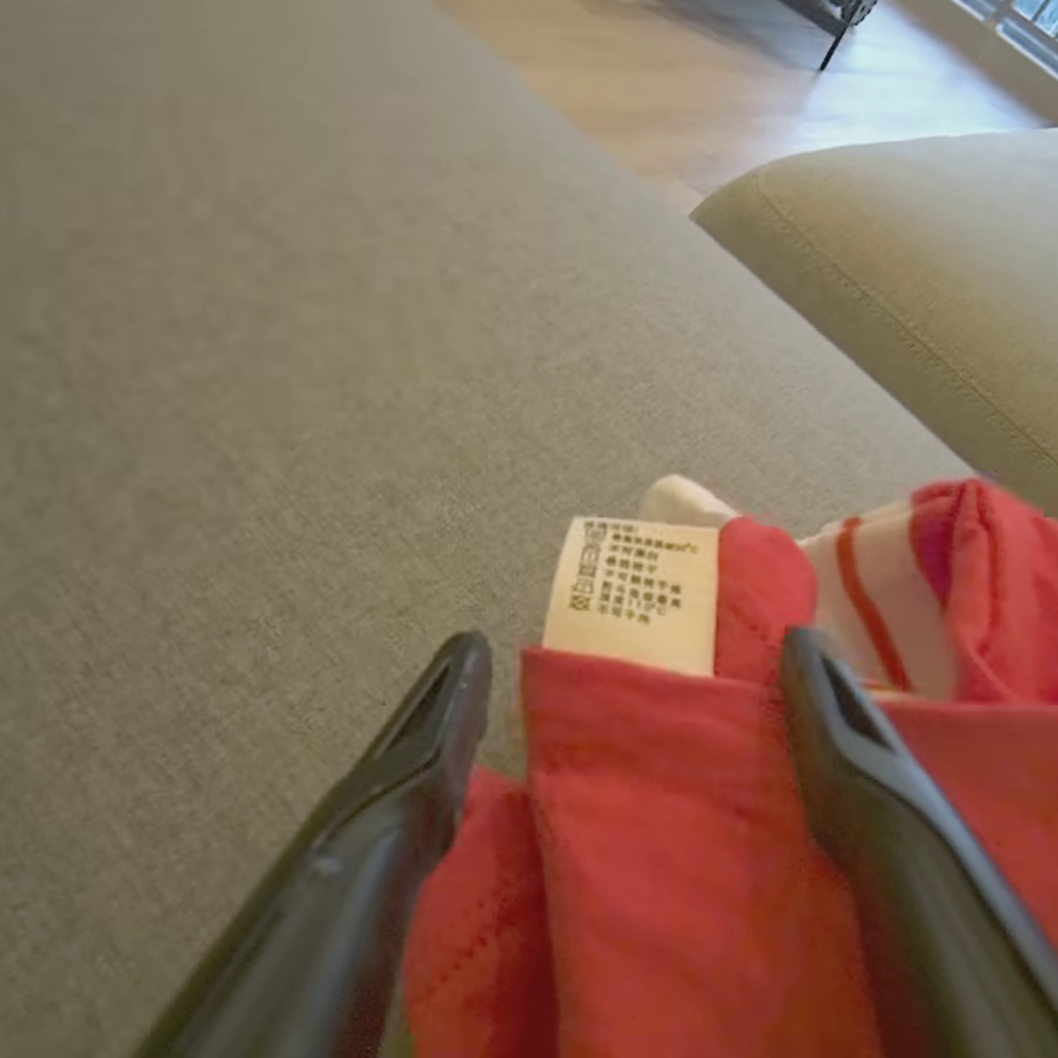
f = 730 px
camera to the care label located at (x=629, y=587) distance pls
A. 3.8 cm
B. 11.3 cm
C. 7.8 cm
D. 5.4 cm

B

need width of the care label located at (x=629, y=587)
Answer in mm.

26 mm.

